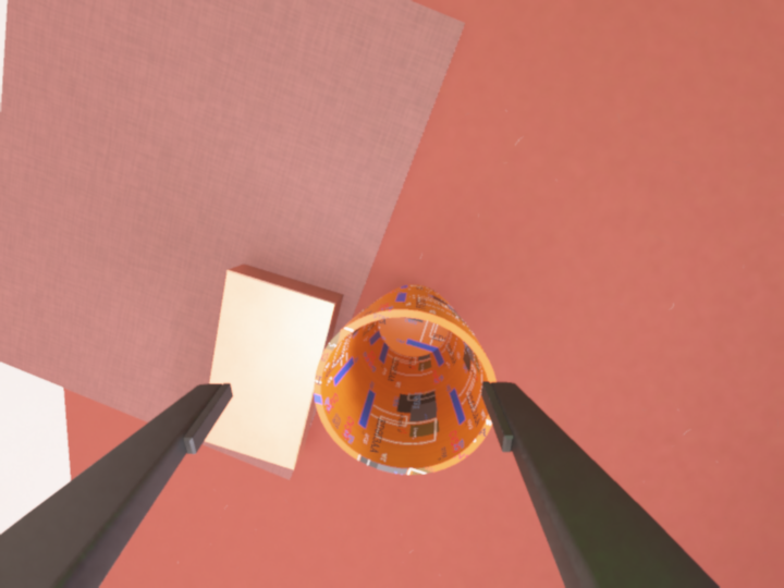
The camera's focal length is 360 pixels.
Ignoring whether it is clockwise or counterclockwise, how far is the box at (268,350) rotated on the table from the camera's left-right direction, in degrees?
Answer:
74
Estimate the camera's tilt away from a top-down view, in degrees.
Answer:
16
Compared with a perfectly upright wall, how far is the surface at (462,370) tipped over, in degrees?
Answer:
8
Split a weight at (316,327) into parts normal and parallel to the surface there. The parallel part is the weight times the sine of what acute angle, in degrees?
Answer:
0
